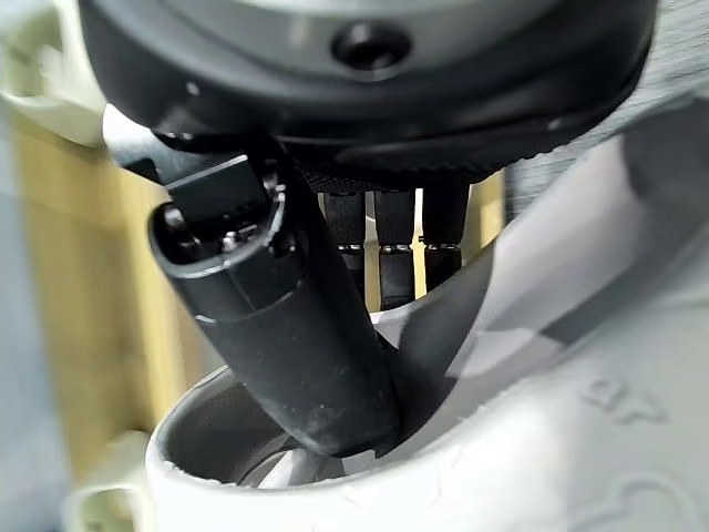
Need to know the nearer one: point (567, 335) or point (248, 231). point (248, 231)
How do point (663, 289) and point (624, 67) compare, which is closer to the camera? point (624, 67)
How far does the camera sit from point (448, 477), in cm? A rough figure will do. 6 cm
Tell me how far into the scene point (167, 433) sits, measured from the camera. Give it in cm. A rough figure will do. 10 cm
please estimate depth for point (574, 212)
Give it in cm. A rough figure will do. 11 cm
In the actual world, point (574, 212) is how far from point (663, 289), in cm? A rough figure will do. 5 cm
